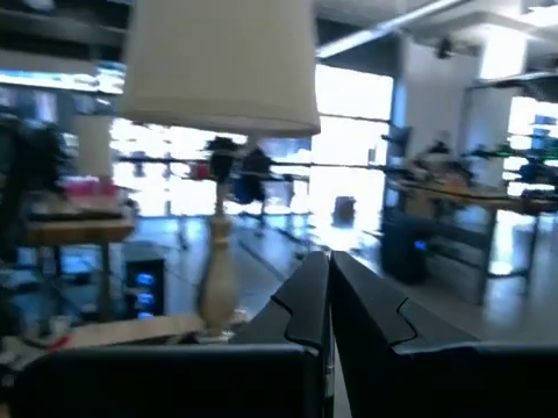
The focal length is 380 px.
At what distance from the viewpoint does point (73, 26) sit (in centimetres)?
440.9

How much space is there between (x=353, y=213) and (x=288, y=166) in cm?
111.6

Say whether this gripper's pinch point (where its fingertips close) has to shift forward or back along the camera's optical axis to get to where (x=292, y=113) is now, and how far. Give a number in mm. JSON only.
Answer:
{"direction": "forward", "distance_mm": 268}

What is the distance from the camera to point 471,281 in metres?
3.23

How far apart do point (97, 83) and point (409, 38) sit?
420.0cm

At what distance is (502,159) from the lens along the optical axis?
3577 mm

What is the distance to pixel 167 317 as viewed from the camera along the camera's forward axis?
2.380ft

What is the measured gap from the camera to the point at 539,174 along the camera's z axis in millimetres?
4257

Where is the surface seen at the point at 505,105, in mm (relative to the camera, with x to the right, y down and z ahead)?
(3231, -1485, 5131)

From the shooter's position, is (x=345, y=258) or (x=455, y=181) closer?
(x=345, y=258)

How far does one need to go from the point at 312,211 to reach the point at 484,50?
3399 millimetres

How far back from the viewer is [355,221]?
5190mm

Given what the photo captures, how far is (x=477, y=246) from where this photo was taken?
3.05 metres

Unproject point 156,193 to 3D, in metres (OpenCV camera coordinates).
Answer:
(-1.486, -0.193, 4.676)

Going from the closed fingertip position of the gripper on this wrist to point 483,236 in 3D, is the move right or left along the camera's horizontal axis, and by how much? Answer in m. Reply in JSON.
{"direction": "right", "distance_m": 1.693}

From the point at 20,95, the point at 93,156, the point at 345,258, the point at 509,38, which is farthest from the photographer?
the point at 509,38

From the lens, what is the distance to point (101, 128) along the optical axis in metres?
1.66

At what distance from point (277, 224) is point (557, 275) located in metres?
3.17

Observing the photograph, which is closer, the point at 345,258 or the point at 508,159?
the point at 345,258

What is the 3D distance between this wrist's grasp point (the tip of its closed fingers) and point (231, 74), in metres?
0.30

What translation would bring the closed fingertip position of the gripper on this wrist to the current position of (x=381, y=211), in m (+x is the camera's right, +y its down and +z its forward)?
(1.097, 0.013, 3.896)

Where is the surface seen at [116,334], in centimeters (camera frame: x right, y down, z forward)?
(-26.9, 21.0, 64.2)

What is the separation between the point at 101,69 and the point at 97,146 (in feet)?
11.54

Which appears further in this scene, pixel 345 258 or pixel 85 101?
pixel 85 101

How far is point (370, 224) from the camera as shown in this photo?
16.664ft

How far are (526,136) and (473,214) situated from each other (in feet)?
8.07

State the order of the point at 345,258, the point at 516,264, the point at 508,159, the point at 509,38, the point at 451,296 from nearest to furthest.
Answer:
the point at 345,258, the point at 451,296, the point at 516,264, the point at 508,159, the point at 509,38
